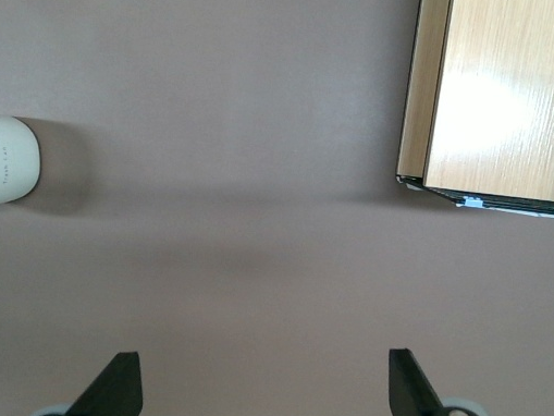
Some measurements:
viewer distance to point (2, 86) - 624 millimeters.
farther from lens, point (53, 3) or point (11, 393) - Point (11, 393).
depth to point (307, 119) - 601 millimeters.
